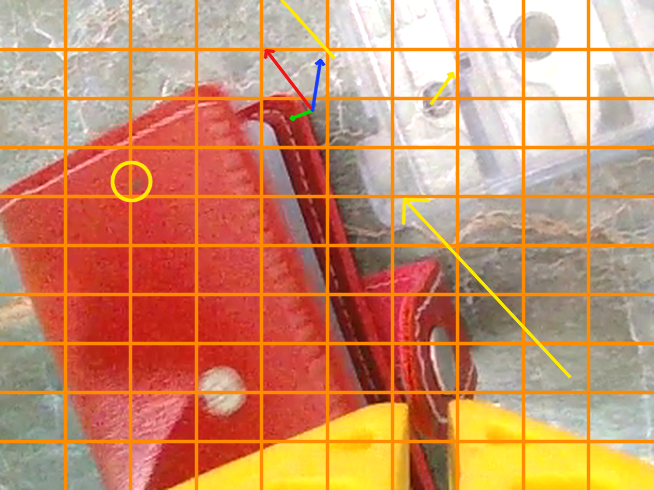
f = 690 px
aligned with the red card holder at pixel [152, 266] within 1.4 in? Nope.
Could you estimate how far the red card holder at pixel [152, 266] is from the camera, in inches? The red card holder at pixel [152, 266] sits about 5.0 in away.
